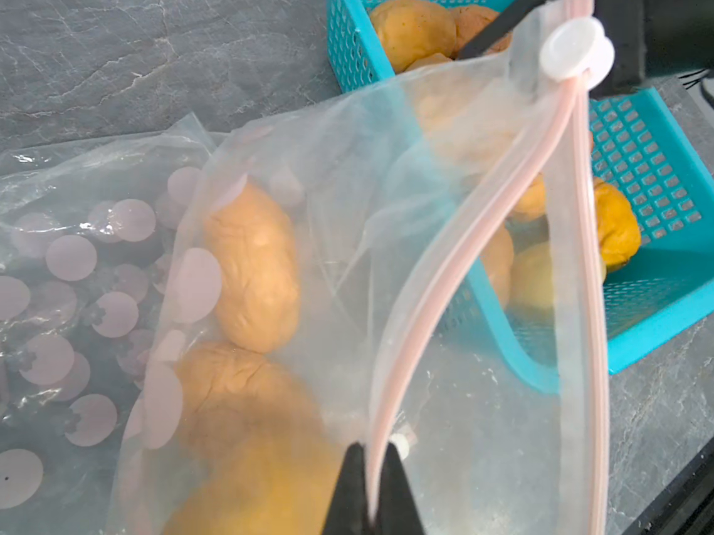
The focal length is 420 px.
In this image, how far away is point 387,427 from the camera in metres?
0.083

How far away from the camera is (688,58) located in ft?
0.672

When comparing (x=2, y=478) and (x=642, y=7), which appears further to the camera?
(x=2, y=478)

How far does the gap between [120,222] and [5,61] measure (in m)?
0.147

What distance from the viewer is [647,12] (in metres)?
0.202

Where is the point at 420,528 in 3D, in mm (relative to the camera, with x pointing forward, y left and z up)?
(72, -11, -40)

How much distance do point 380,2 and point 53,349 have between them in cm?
35.1

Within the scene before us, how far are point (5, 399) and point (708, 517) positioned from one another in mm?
505

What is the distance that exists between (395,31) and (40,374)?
1.083 feet

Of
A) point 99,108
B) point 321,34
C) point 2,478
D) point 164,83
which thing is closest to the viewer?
point 2,478

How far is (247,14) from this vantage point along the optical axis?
0.365 meters

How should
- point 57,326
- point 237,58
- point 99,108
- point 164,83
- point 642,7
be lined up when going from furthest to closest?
point 237,58, point 164,83, point 99,108, point 57,326, point 642,7

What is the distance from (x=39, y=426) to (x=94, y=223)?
10.5 cm

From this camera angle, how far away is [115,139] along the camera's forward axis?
273mm

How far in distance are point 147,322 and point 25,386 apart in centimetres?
6.2

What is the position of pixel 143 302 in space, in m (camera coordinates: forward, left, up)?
(0.262, 0.129, -0.019)

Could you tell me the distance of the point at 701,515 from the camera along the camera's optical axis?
353 mm

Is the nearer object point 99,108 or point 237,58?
point 99,108

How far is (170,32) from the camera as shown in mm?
335

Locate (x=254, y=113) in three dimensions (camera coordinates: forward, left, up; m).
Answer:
(0.336, 0.083, 0.118)

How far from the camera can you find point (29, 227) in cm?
23.9

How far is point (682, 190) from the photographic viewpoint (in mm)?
338

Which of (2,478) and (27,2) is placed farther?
(27,2)
